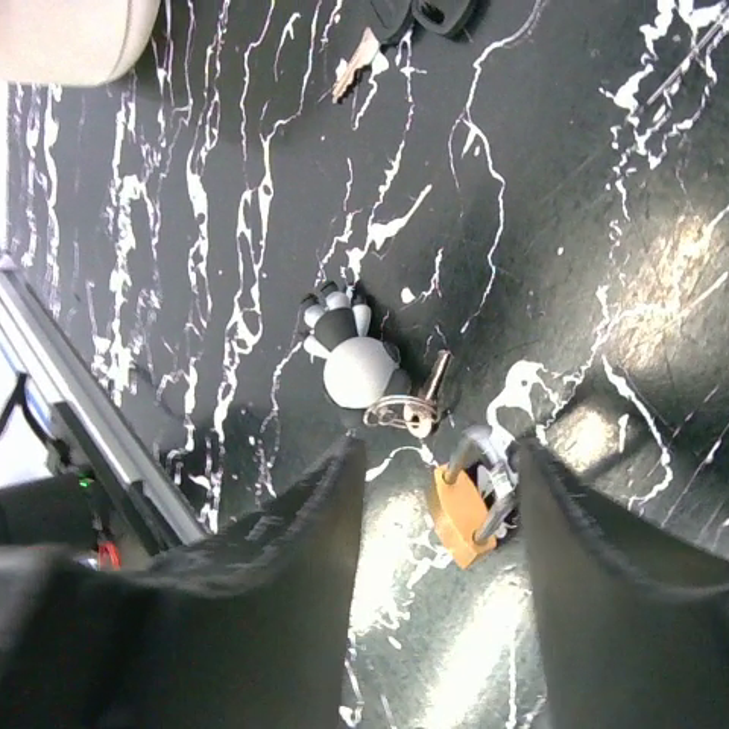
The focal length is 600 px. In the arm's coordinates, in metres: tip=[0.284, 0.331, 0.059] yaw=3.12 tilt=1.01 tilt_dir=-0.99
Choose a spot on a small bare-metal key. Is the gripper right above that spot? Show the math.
Small bare-metal key: pixel (433, 380)
Going straight down, the gripper lands at: (542, 422)
Offset right in the picture ~ -0.043 m
Offset up in the picture ~ 0.010 m
Picture right, in the arm's axes = (cos(yaw), sin(yaw)) = (cos(3.12), sin(3.12)) = (-1.000, 0.022)
Picture up, in the arm's axes = (-sin(yaw), cos(yaw)) = (-0.022, -1.000)
Move = offset right * picture right + offset up * picture up = -0.043 * (-1.000, 0.022) + 0.010 * (-0.022, -1.000) = (0.043, -0.011) m
Target = tip + move = (0.284, 0.331) + (0.043, -0.011) = (0.327, 0.320) m
Distance to move = sqrt(0.043**2 + (-0.011)**2) = 0.044 m
Lined up (within 0.02 m)? 0.044 >= 0.02, so no
